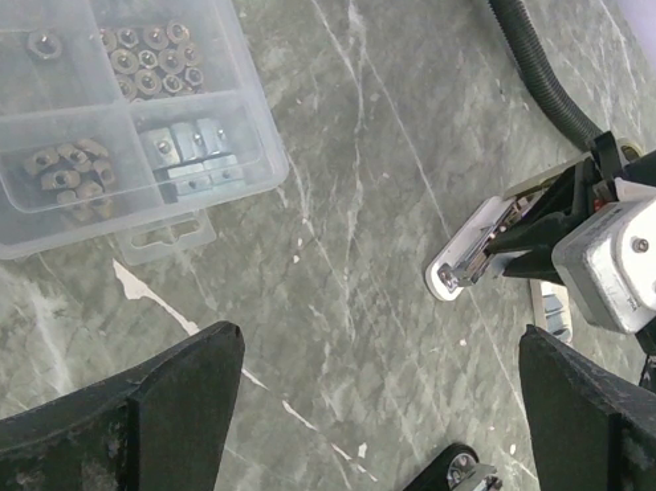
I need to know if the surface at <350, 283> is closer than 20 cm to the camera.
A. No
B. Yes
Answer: A. No
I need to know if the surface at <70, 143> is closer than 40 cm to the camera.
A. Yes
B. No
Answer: A. Yes
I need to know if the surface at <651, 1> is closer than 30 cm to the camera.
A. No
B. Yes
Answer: A. No
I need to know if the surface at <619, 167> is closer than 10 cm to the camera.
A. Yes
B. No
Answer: B. No
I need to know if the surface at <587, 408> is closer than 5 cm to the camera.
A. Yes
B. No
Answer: B. No
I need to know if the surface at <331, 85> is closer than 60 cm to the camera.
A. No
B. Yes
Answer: B. Yes
